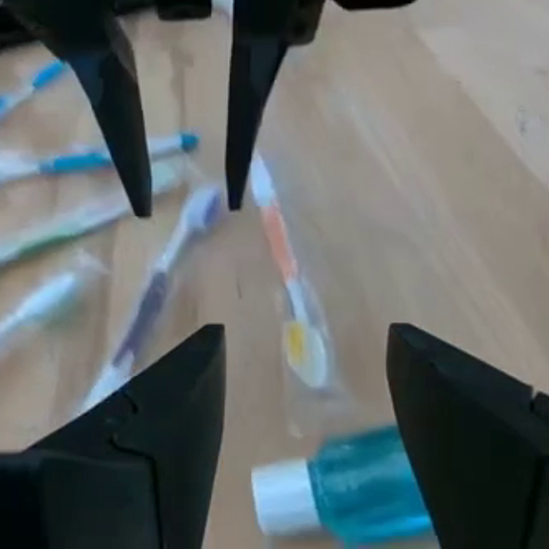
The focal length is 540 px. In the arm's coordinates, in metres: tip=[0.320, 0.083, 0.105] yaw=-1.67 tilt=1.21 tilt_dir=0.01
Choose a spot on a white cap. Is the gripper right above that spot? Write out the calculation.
White cap: pixel (286, 509)
Where the gripper would land: (362, 521)
Offset right in the image ≈ -0.024 m
Offset up in the image ≈ 0.005 m
Image right, in the arm's axes = (cos(yaw), sin(yaw)) = (cos(-1.67), sin(-1.67)) = (-0.099, -0.995)
Image up, in the arm's axes = (-sin(yaw), cos(yaw)) = (0.995, -0.099)
Move = offset right × image right + offset up × image up = -0.024 × (-0.099, -0.995) + 0.005 × (0.995, -0.099) = (0.007, 0.023) m
New position = tip + move = (0.320, 0.083) + (0.007, 0.023) = (0.327, 0.106) m
Distance to move = √(0.007² + 0.023²) = 0.024 m
Lined up (within 0.02 m)? 0.024 ≥ 0.02, so no
